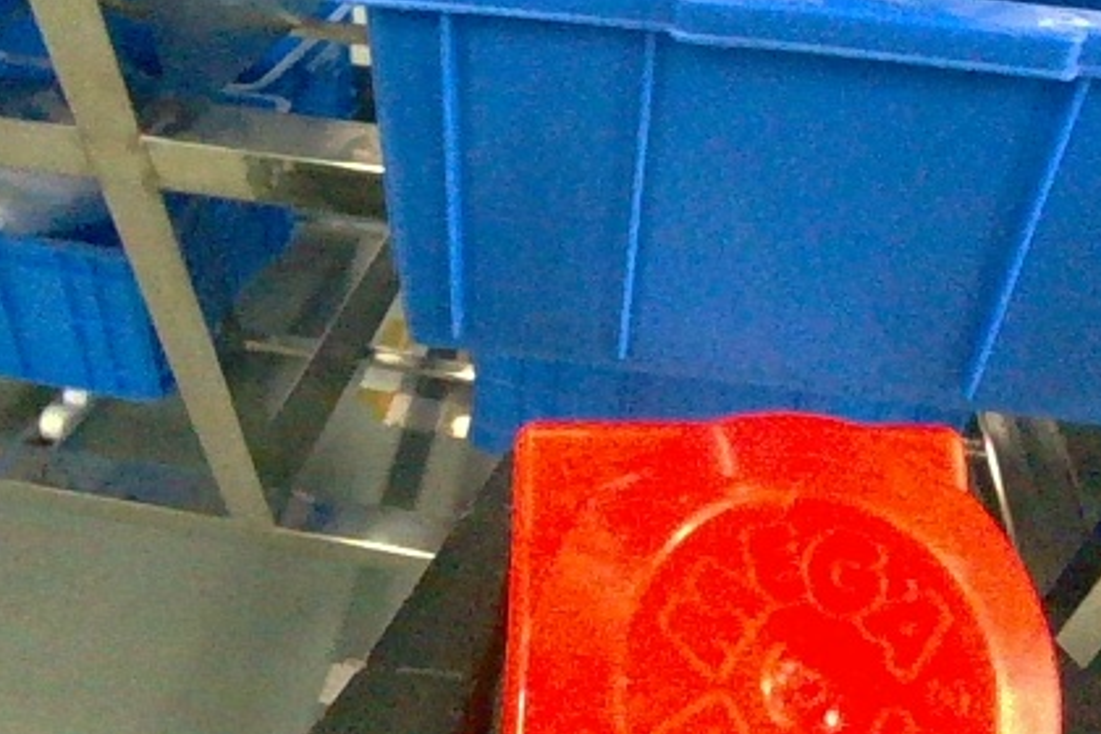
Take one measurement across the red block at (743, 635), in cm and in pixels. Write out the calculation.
True span ~ 3.3 cm
Endpoints: (509, 635), (1049, 635)
Span in pixels = 1049 - 509 = 540 px
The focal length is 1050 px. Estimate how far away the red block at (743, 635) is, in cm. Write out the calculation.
Distance from the camera = focal length * true span / span in pixels = 1050 * 3.3 / 540 = 6.4 cm
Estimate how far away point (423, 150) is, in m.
0.37
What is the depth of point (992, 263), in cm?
37.1
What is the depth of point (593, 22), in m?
0.33
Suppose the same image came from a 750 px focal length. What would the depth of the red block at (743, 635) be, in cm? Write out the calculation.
Distance from the camera = focal length * true span / span in pixels = 750 * 3.3 / 540 = 4.6 cm
